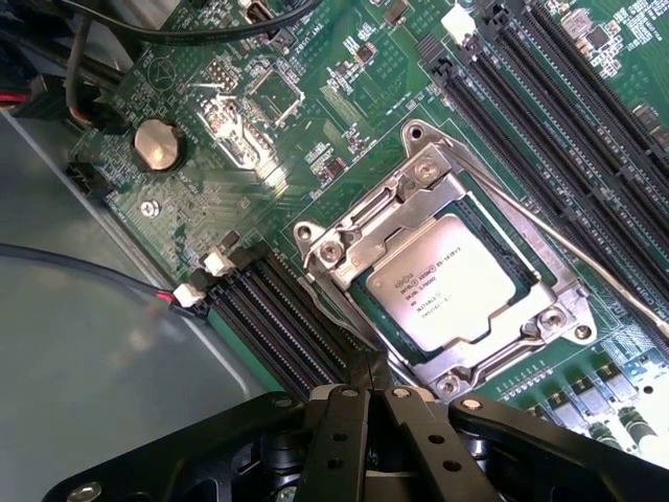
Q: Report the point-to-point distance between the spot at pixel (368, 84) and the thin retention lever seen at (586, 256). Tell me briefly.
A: They're about 9.7 centimeters apart.
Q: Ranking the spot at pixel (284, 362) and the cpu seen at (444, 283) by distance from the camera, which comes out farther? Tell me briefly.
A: The spot at pixel (284, 362), I'd say.
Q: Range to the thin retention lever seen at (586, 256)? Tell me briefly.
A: About 14.0 centimeters.
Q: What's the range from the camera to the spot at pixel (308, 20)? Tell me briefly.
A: It's roughly 14.7 centimeters from the lens.
